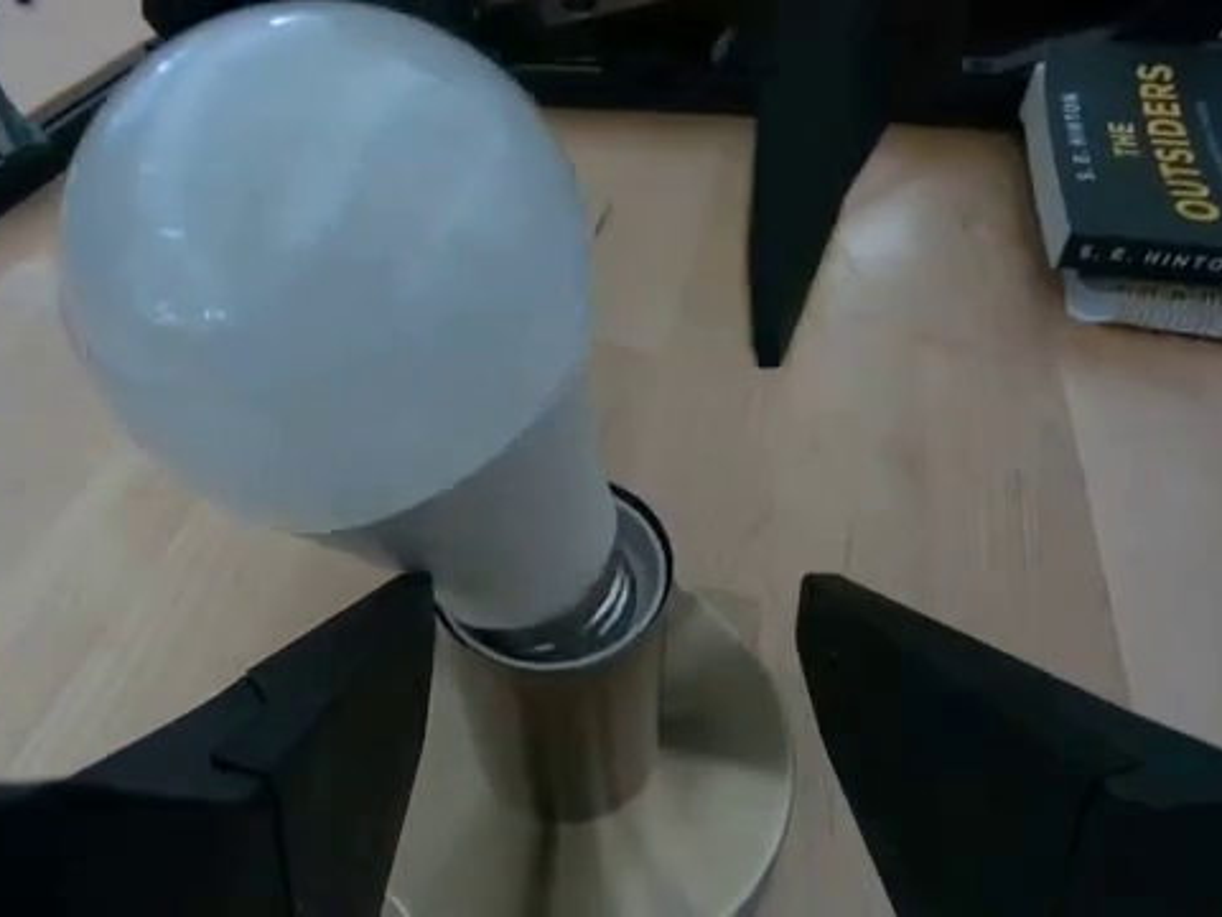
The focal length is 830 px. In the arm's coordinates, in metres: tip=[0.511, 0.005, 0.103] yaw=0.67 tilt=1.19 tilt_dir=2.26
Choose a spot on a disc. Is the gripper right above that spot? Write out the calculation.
Disc: at (673, 857)
Going straight down, the gripper lands at: (610, 891)
Offset right in the image: about 0.014 m
Offset up in the image: about 0.006 m
Image right, in the arm's axes = (cos(yaw), sin(yaw)) = (cos(0.67), sin(0.67)) = (0.784, 0.621)
Image up, in the arm's axes = (-sin(yaw), cos(yaw)) = (-0.621, 0.784)
Move = offset right * image right + offset up * image up = 0.014 * (0.784, 0.621) + 0.006 * (-0.621, 0.784) = (0.007, 0.013) m
Target = tip + move = (0.511, 0.005) + (0.007, 0.013) = (0.518, 0.018) m
Distance to move = sqrt(0.007^2 + 0.013^2) = 0.015 m
Lined up (within 0.02 m)? 0.015 < 0.02, so yes
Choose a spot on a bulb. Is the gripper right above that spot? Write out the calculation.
Bulb: at (327, 233)
Going straight down, the gripper lands at: (610, 891)
Offset right in the image: about -0.027 m
Offset up in the image: about -0.002 m
Image right, in the arm's axes = (cos(yaw), sin(yaw)) = (cos(0.67), sin(0.67)) = (0.784, 0.621)
Image up, in the arm's axes = (-sin(yaw), cos(yaw)) = (-0.621, 0.784)
Move = offset right * image right + offset up * image up = -0.027 * (0.784, 0.621) + (-0.002) * (-0.621, 0.784) = (-0.020, -0.018) m
Target = tip + move = (0.511, 0.005) + (-0.020, -0.018) = (0.491, -0.013) m
Distance to move = sqrt((-0.020)^2 + (-0.018)^2) = 0.027 m
Lined up (within 0.02 m)? 0.027 >= 0.02, so no
